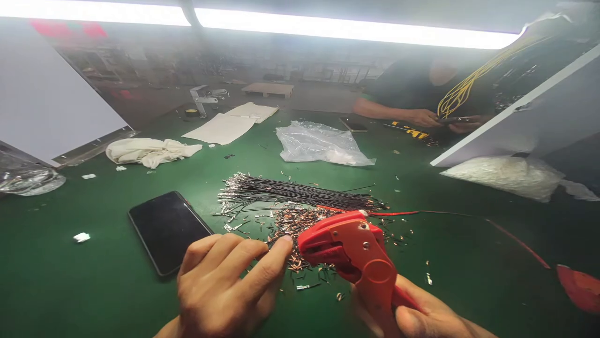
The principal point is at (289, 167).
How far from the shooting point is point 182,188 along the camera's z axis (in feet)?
1.04

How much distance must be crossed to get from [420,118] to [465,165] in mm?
306

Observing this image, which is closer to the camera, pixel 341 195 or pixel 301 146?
pixel 341 195

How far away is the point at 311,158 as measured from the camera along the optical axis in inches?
16.29

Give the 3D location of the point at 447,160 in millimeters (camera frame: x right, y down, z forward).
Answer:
(445, -25, 418)

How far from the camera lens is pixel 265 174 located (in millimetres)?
369

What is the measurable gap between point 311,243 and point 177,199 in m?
0.28

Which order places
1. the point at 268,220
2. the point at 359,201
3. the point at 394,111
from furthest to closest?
1. the point at 394,111
2. the point at 359,201
3. the point at 268,220

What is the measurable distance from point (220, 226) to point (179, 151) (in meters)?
0.28

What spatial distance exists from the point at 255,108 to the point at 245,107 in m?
0.05

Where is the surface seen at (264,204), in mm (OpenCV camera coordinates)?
(-52, 99, 300)

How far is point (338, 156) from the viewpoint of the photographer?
399 millimetres

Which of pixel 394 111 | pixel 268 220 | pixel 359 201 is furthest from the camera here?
pixel 394 111

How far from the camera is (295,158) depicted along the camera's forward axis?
0.40m

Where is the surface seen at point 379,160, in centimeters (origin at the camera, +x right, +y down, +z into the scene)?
(27.4, -3.0, 45.4)

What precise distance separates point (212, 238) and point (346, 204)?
0.834ft

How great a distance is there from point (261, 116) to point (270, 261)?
685mm

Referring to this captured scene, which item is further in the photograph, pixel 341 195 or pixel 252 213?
pixel 341 195

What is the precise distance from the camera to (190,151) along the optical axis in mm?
416

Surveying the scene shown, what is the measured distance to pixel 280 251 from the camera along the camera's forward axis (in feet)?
0.39

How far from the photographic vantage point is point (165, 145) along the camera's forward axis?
0.38 meters

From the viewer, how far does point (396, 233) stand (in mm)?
266

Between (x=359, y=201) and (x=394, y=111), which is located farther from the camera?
(x=394, y=111)
